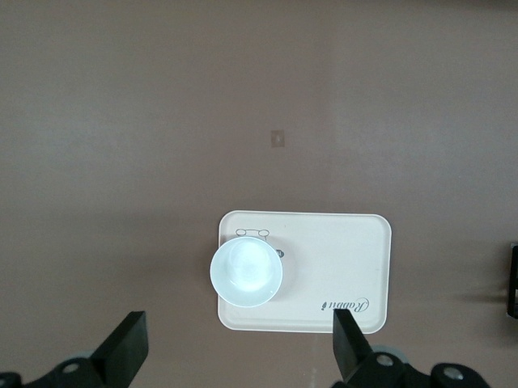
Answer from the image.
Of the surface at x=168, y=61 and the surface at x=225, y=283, the surface at x=225, y=283 is higher.
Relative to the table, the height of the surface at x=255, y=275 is 0.019 m.
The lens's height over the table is 0.561 m.
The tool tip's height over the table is 0.401 m.
